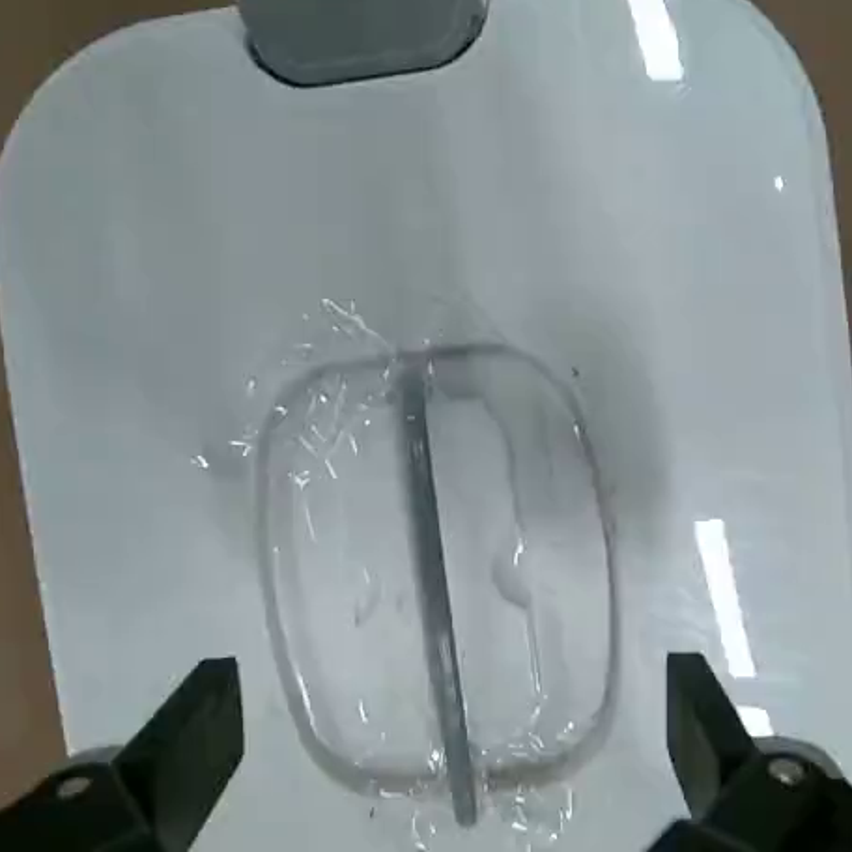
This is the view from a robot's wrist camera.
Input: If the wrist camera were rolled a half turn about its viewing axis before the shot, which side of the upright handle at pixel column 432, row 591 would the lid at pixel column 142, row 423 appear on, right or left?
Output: Right
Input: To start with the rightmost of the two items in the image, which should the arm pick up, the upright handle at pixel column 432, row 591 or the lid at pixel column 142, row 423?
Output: The upright handle
